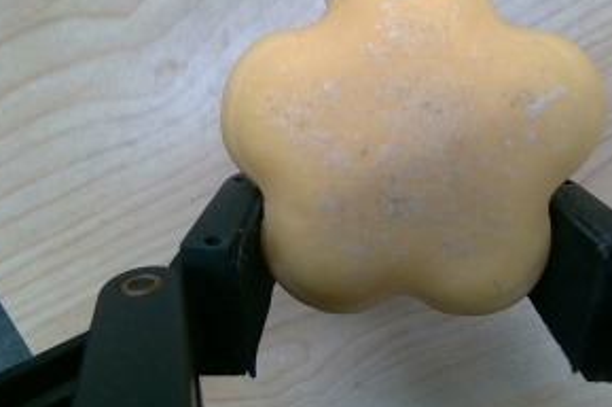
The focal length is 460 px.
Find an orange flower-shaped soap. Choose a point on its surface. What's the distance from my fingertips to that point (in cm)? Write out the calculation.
Where the fingertips would meet: at (388, 225), depth ~ 11.4 cm
Orange flower-shaped soap: at (414, 113), depth ~ 6.8 cm
Forward = object depth - fingertip depth = 6.8 - 11.4 = -4.6 cm
Right of the fingertips ~ 0.0 cm
Down from the fingertips ~ -2.0 cm
Total distance = sqrt(forward**2 + right**2 + down**2) = sqrt((-4.6)**2 + 0.0**2 + (-2.0)**2) = 5.0 cm
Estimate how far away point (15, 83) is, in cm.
14.7
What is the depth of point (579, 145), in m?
0.07
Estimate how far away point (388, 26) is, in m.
0.07
